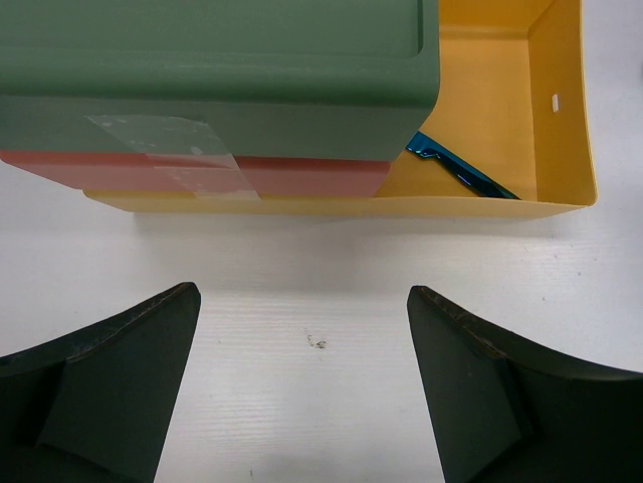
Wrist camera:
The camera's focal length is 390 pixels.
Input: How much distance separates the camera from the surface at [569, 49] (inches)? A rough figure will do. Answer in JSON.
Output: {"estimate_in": 12}
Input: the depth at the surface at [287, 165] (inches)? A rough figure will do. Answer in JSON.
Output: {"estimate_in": 8}
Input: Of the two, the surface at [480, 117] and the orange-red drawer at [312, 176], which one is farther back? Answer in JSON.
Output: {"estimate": "surface at [480, 117]"}
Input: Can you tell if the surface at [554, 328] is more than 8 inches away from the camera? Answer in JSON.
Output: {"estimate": true}
